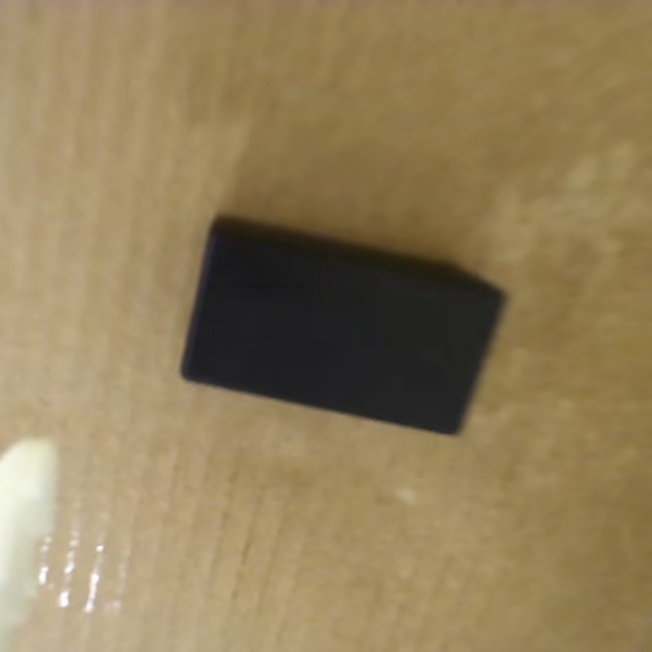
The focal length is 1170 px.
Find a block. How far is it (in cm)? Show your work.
Pixel: (340, 328)
Opposite edges: (195, 296), (484, 357)
Span in the image = sqrt((484 - 195)^2 + (357 - 296)^2) = 295 px
True span ≈ 3.6 cm
Depth = focal length * true span / span in the image = 1170 * 3.6 / 295 = 14.3 cm
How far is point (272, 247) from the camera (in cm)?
14.1
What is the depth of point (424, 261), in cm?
15.5
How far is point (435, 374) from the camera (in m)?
0.146
